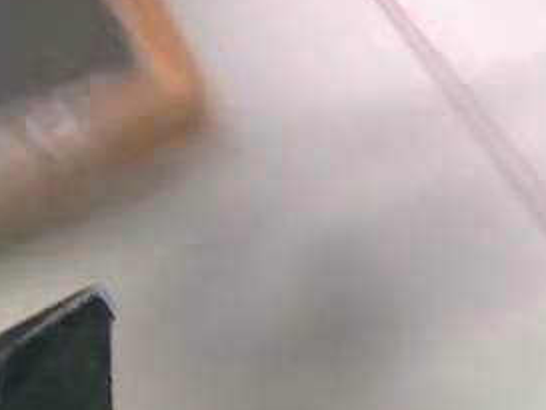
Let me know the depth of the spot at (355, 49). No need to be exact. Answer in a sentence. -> The image puts the spot at (355, 49) at a depth of 295 millimeters.
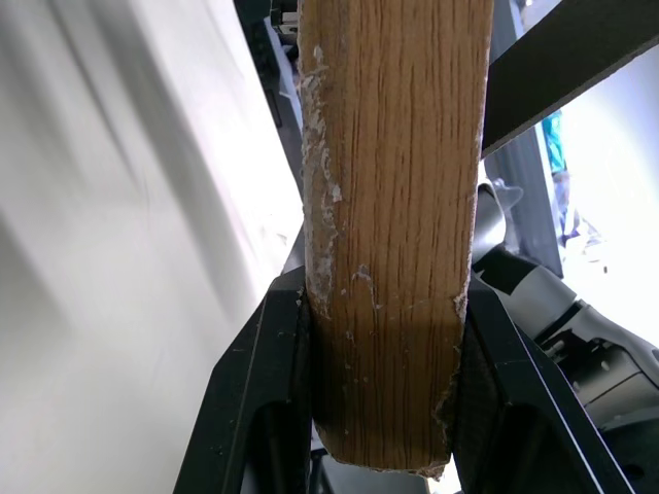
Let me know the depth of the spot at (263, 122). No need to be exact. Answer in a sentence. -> The image puts the spot at (263, 122) at a depth of 574 millimeters.
